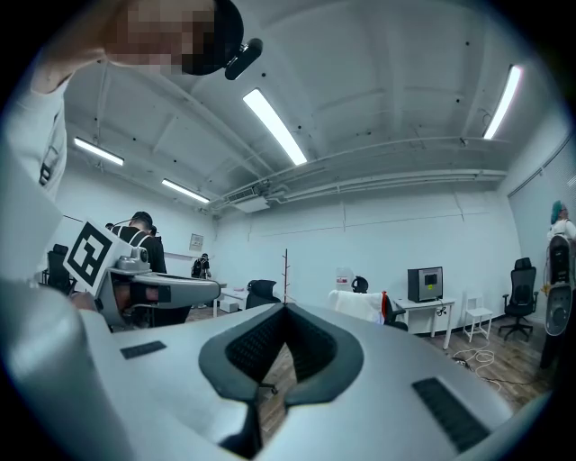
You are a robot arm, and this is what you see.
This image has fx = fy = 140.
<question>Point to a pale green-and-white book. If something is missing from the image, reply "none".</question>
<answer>none</answer>
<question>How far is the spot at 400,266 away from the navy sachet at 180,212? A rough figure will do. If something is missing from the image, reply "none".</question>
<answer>none</answer>
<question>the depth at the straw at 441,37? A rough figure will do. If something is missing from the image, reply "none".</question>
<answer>none</answer>
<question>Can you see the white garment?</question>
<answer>yes</answer>
